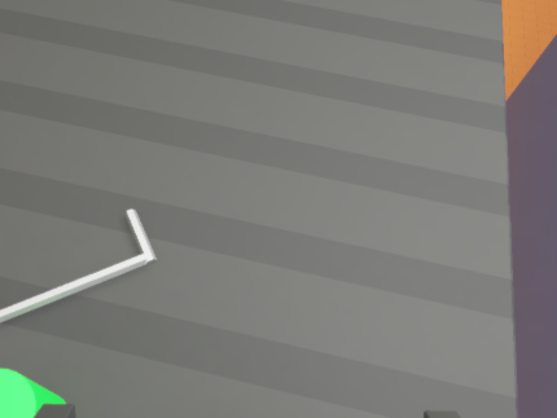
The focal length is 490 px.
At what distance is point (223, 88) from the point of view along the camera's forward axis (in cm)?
26.4

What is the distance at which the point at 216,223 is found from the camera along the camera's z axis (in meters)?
0.224

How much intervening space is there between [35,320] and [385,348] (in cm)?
14.3

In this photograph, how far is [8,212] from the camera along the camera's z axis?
0.214 metres

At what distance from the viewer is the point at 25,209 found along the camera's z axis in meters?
0.216

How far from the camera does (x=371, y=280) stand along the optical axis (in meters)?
0.218

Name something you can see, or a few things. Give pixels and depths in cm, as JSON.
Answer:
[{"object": "hex key", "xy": [84, 281], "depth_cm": 19.8}]

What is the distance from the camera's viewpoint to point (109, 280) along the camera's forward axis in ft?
0.671

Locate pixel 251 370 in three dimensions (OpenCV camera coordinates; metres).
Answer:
(-0.011, 0.064, 0.193)

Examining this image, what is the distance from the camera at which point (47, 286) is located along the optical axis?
0.200 meters

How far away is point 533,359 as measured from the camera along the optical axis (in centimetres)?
77.9

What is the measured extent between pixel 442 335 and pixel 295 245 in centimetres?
7.1

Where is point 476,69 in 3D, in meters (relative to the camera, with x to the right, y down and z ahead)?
(0.110, -0.078, 0.290)
